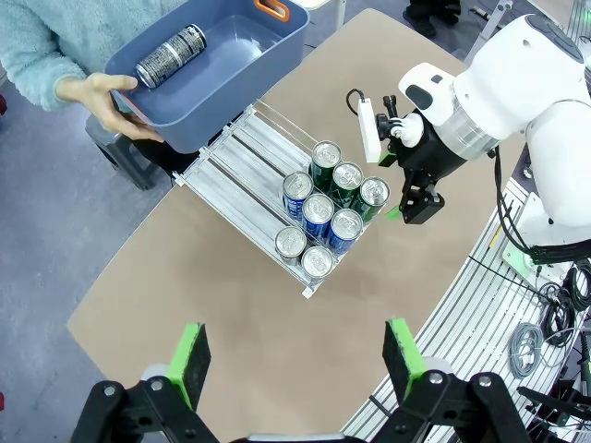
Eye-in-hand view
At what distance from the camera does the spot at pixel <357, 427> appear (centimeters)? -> Approx. 68.4 cm
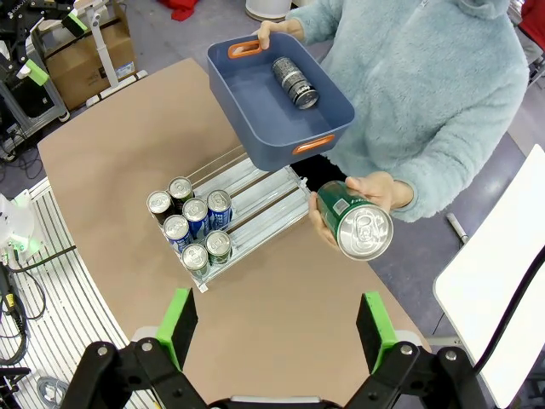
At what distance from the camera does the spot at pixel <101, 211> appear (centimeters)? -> Approx. 71.8 cm
